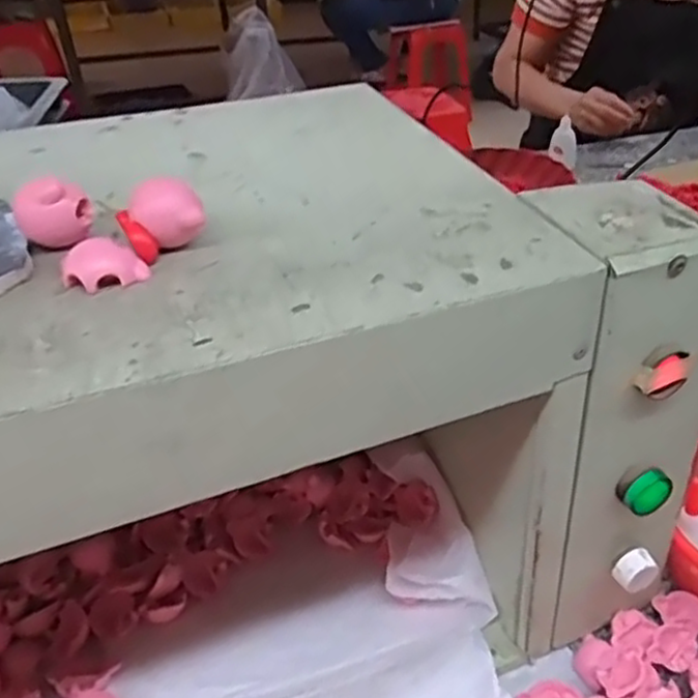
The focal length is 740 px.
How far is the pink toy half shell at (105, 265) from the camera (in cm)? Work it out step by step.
Endpoints: (64, 285), (146, 264)
Actual span ≈ 3.4 cm
Apparent span = √((146 − 64)² + (285 − 264)²) = 85 px
Distance = focal length × actual span / apparent span = 740 × 3.4 / 85 = 29.6 cm
